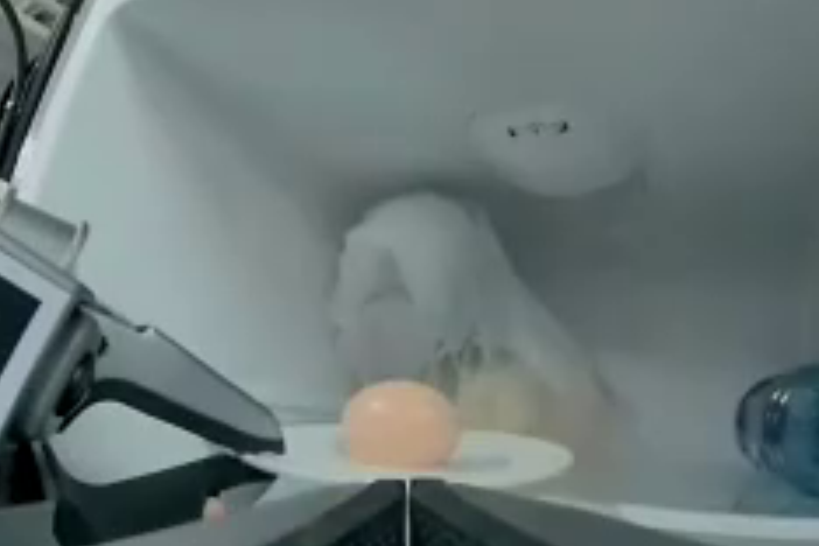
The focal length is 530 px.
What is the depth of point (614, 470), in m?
0.442
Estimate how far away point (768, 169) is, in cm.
31.8
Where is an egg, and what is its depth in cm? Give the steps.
Pixel: (404, 421)
Endpoints: (344, 427), (460, 427)
Span in pixels = 460 - 344 = 116 px
Actual span ≈ 5.2 cm
Distance from the camera = focal length × actual span / span in pixels = 530 × 5.2 / 116 = 23.8 cm
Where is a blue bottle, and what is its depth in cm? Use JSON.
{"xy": [817, 428], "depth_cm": 23.1}
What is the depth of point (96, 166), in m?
0.277
